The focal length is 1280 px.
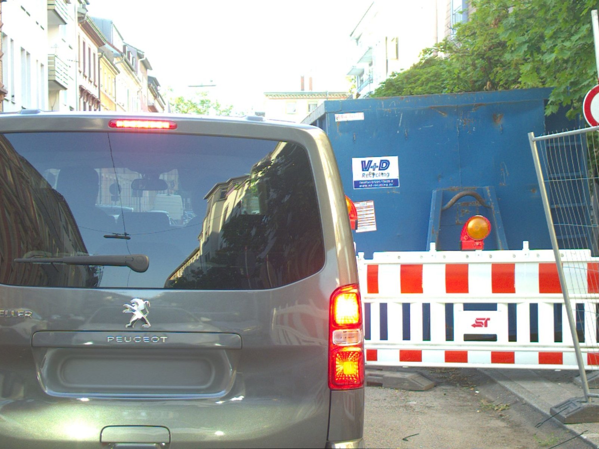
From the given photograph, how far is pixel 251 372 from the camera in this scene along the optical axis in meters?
4.83

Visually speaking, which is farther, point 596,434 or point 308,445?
point 596,434

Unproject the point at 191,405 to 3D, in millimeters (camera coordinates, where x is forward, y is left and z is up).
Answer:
(4782, 404, -668)

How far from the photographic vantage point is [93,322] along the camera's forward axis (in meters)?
4.75

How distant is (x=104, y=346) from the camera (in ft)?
15.6

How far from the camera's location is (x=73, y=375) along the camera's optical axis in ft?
15.6

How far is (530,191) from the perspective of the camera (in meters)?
12.4

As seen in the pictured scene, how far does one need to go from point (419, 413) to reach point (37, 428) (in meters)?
5.49

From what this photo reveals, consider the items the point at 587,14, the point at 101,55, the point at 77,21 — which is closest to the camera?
the point at 587,14

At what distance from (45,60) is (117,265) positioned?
42.5 meters

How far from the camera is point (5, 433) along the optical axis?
475 centimetres

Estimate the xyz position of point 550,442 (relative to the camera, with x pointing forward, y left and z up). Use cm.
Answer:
(858, -168, -144)

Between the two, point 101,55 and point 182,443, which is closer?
point 182,443

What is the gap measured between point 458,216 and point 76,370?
7945mm

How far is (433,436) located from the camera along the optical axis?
8.81 meters

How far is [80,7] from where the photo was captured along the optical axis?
195 feet

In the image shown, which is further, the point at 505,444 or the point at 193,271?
the point at 505,444

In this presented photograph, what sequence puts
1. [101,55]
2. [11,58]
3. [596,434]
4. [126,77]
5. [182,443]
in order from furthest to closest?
[126,77] → [101,55] → [11,58] → [596,434] → [182,443]

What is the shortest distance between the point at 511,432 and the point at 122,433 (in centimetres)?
474

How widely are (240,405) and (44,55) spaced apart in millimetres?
42676

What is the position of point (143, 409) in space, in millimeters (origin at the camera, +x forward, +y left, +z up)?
(4758, 580, -682)

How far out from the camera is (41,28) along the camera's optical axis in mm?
45563

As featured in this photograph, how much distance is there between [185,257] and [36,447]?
0.89 m
